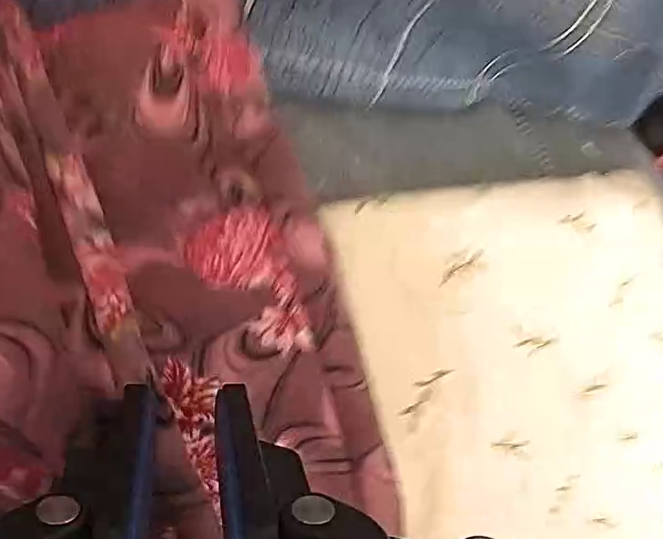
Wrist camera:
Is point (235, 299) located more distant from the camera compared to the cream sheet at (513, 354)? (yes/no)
no
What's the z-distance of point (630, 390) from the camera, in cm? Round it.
25 centimetres
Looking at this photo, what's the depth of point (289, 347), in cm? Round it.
15 centimetres
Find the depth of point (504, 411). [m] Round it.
0.20 metres
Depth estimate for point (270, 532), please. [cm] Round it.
8 centimetres
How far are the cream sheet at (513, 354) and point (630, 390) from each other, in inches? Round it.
4 inches
